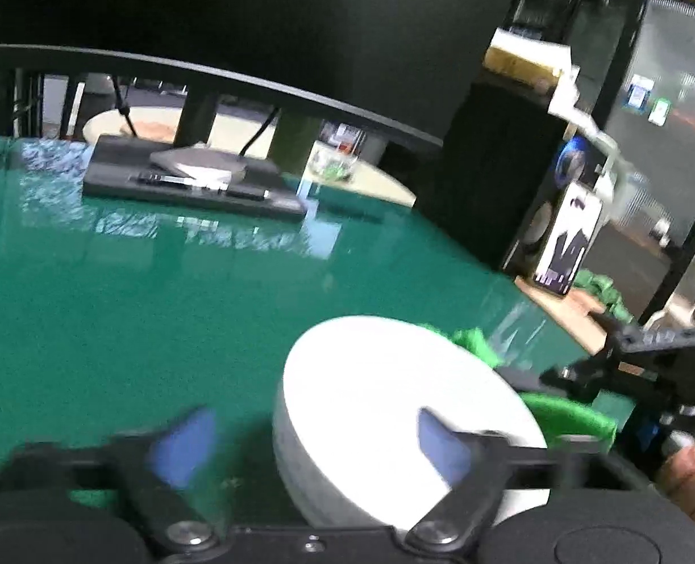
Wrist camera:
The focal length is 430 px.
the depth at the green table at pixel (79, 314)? 18.9 centimeters.
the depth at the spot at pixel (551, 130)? 45.6 centimeters.
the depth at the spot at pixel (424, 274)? 42.4 centimeters.
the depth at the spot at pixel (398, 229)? 53.1 centimeters.
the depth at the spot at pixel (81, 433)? 13.4 centimeters.
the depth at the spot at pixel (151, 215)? 31.5 centimeters.
